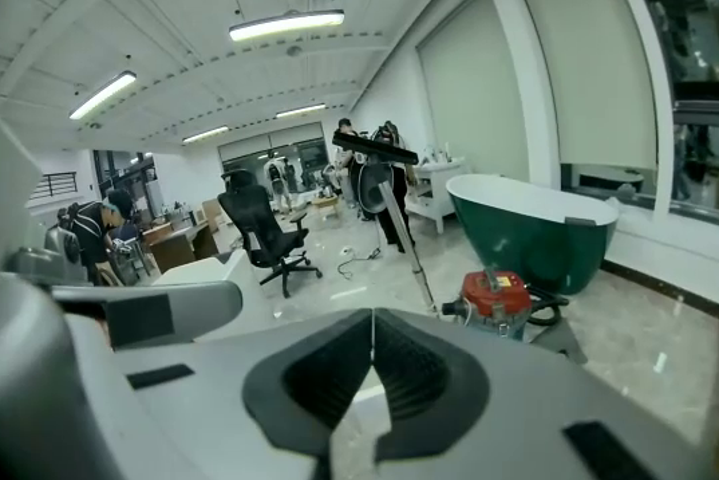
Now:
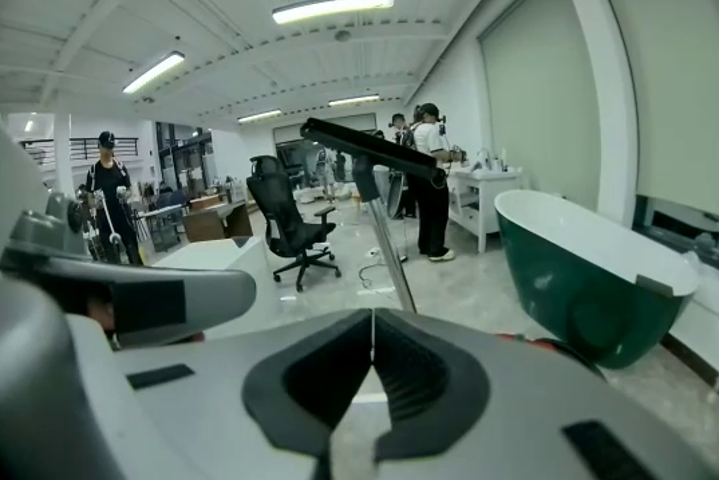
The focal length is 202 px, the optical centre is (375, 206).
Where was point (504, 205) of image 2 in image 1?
[455, 188]
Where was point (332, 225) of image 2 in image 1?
[306, 231]
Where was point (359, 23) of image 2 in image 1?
[308, 37]
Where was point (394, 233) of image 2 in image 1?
[361, 231]
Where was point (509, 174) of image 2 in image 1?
[454, 164]
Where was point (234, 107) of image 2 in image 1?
[179, 127]
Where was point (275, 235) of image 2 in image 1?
[255, 247]
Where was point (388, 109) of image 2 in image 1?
[333, 116]
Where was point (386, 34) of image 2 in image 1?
[332, 47]
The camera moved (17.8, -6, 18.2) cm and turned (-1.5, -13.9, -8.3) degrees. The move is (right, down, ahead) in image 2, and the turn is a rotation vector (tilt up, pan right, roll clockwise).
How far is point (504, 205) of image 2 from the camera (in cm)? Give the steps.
Same point in image 1: (455, 188)
Lens distortion: too large to triangulate
Depth by eye ≈ 120.6 cm
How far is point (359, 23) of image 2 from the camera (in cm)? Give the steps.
Same point in image 1: (308, 37)
Lens distortion: too large to triangulate
Depth by eye ≈ 215.8 cm
